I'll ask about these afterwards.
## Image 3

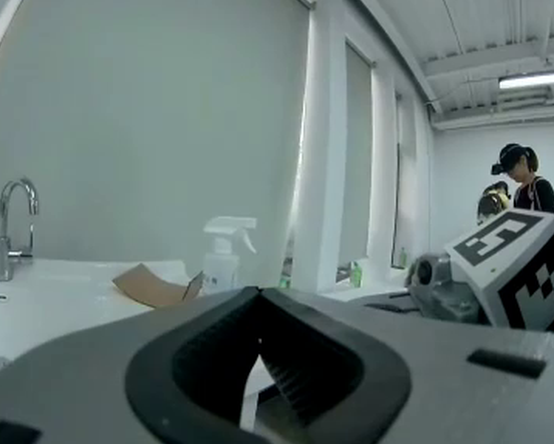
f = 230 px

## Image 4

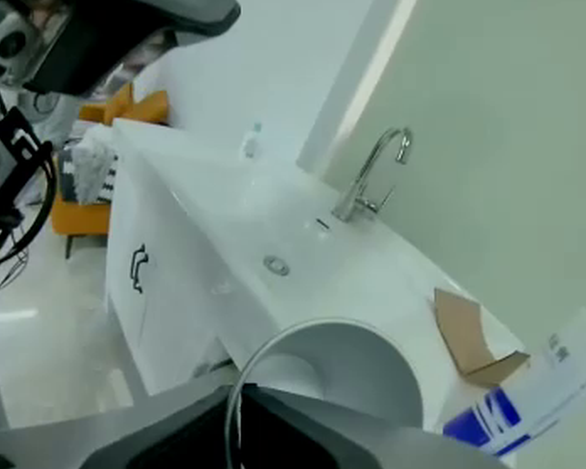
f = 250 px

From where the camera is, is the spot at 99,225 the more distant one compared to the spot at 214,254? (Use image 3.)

yes

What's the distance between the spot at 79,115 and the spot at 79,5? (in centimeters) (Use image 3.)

46.6

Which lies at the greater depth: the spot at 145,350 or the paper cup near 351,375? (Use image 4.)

spot at 145,350

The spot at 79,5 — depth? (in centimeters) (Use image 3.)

44.7

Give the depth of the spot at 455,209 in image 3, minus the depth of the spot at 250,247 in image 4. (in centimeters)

263.3

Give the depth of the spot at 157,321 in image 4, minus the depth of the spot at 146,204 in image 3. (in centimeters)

-36.7

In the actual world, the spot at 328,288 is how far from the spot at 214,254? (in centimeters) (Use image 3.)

125.2

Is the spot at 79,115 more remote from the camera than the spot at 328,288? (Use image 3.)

no

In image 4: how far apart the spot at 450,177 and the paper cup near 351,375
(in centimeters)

77.9

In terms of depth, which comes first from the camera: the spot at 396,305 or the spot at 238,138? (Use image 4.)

spot at 396,305

